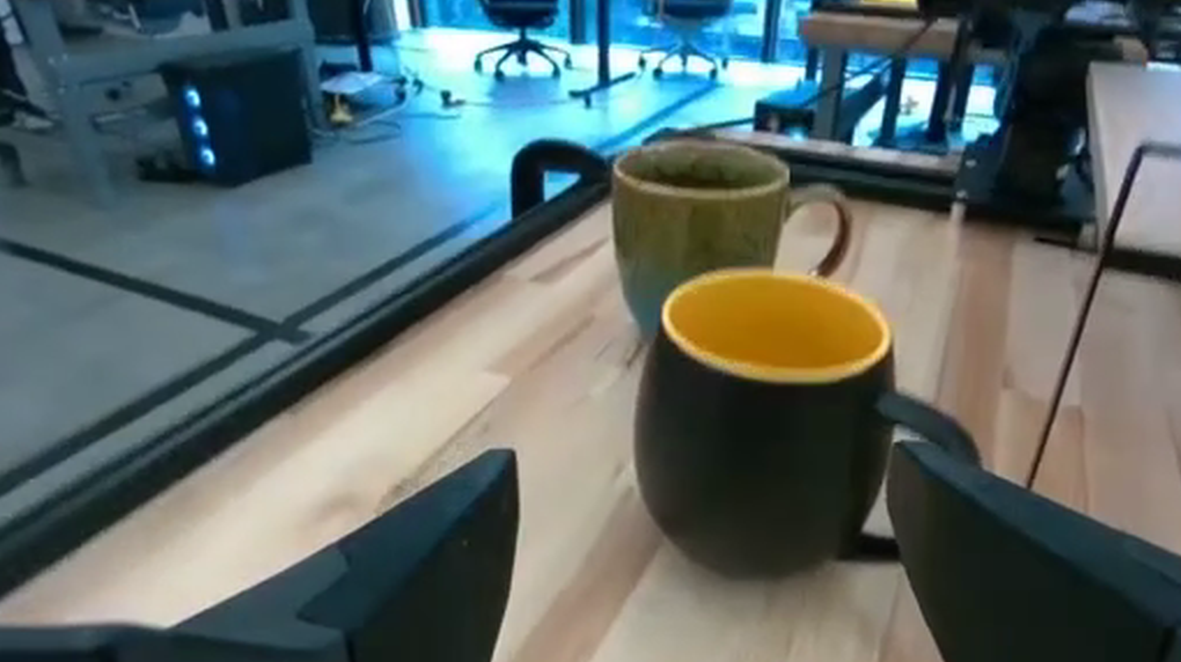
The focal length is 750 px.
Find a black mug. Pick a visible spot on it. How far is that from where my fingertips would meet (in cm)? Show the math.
Where the fingertips would meet: pixel (700, 478), depth: about 11.0 cm
Black mug: pixel (769, 410), depth: about 26.4 cm
Forward = object depth - fingertip depth = 26.4 - 11.0 = 15.4 cm
Right of the fingertips: about 3.9 cm
Down from the fingertips: about 0.3 cm
Total distance = sqrt(forward^2 + right^2 + down^2) = sqrt(15.4^2 + 3.9^2 + 0.3^2) = 15.9 cm
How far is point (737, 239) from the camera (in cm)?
41.7
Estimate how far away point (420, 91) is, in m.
4.54
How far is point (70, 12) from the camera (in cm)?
303.7
